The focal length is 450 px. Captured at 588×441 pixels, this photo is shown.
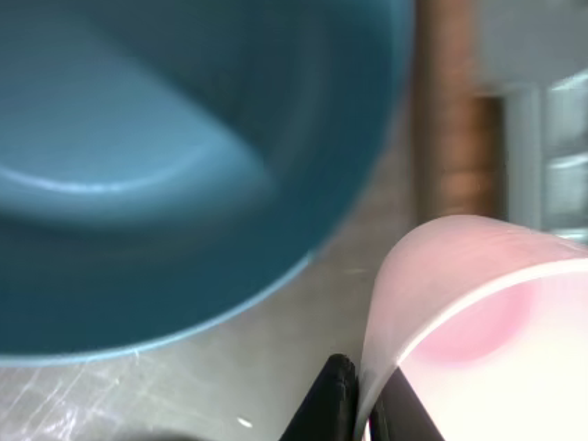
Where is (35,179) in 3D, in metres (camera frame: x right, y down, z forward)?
(-0.081, -0.013, 0.153)

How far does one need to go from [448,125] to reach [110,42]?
0.521 feet

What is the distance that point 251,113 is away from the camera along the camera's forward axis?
0.18m

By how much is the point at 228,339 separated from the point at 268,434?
53 mm

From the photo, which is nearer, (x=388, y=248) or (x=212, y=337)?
(x=212, y=337)

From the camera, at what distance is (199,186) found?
0.565 feet

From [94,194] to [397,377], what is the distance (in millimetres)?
124

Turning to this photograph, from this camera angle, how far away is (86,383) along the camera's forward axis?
17.3 cm

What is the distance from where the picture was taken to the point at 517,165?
0.819ft

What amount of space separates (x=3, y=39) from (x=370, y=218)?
15.1 cm

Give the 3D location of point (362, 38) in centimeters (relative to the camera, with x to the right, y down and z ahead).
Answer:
(2.5, -6.7, 16.2)

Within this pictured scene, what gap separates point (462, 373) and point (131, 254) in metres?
0.11

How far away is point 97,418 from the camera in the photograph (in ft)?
0.58

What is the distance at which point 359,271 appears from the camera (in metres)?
0.22

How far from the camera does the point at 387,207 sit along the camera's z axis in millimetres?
219

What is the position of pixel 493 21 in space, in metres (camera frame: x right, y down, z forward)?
(0.107, -0.108, 0.229)

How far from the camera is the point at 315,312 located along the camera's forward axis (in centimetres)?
21.0

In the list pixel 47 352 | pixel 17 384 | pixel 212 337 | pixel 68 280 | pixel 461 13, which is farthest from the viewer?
pixel 461 13

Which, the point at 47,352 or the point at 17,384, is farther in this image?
the point at 17,384

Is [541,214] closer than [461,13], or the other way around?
[461,13]

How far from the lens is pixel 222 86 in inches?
6.81

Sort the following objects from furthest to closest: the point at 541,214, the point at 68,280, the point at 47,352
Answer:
the point at 541,214 > the point at 68,280 > the point at 47,352

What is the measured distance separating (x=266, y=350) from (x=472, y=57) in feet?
0.59
